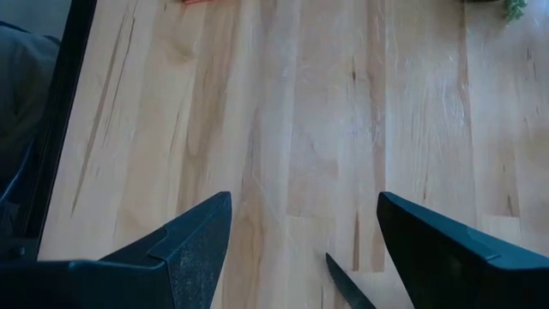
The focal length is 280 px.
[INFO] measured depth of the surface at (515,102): 276 mm.
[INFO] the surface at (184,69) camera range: 246 mm.
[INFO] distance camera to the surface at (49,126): 224 mm.
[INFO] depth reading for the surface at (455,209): 249 mm.
